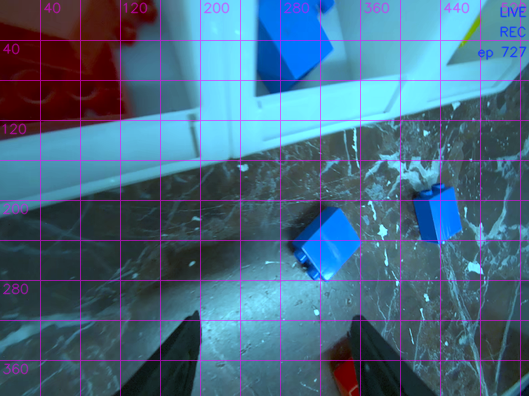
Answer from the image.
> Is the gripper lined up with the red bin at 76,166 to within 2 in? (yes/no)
No
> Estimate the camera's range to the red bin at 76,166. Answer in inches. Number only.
3
